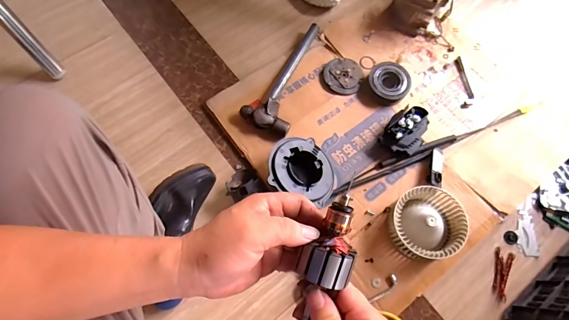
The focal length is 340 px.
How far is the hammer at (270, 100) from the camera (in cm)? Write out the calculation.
Edges: (314, 23), (279, 134)
Real span parallel to the image plane ≈ 29.5 cm
Span in pixels = √((314 − 279)² + (134 − 23)²) = 116 px
Distance = focal length × real span / span in pixels = 340 × 29.5 / 116 = 86.5 cm
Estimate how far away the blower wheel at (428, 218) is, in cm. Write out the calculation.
Edges: (388, 224), (469, 224)
Real span parallel to the image plane ≈ 16.8 cm
Span in pixels = 469 − 388 = 81 px
Distance = focal length × real span / span in pixels = 340 × 16.8 / 81 = 70.5 cm
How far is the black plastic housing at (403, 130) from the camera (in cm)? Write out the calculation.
Edges: (421, 106), (394, 152)
Real span parallel to the image plane ≈ 12.4 cm
Span in pixels = √((421 − 394)² + (152 − 106)²) = 53 px
Distance = focal length × real span / span in pixels = 340 × 12.4 / 53 = 79.5 cm
